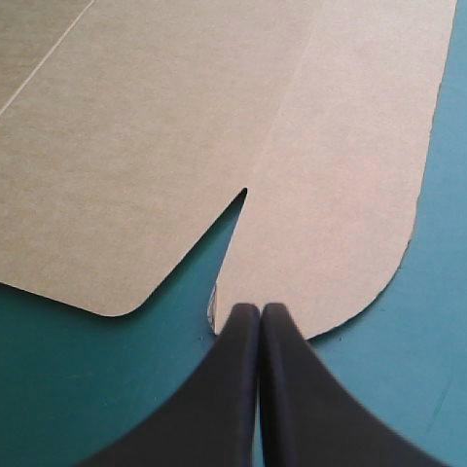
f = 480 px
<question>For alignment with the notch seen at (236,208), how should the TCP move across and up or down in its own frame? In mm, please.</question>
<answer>left 12 millimetres, then down 27 millimetres</answer>
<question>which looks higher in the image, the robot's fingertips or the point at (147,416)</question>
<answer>the robot's fingertips</answer>
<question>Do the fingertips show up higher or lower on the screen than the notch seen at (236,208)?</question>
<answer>lower</answer>
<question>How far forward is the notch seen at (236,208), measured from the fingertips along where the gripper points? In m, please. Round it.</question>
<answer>0.17 metres</answer>
